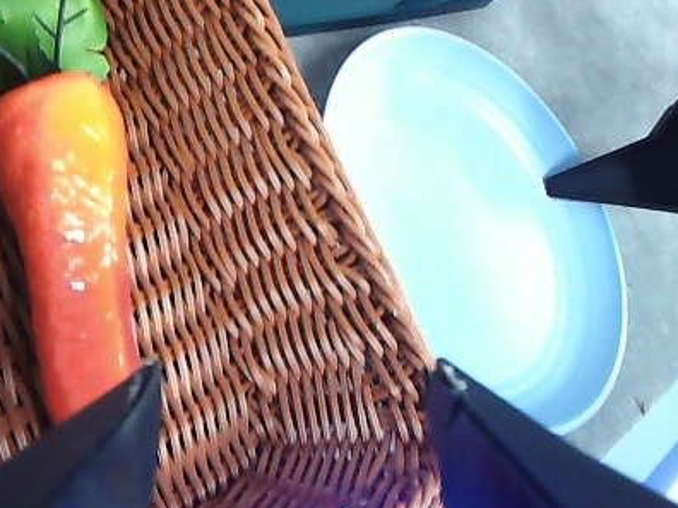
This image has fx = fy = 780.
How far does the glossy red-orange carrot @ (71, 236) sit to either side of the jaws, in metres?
It comes to 0.064 metres to the left.

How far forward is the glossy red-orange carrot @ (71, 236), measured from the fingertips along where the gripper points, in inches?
Roughly 3.6 inches ahead of the tips.

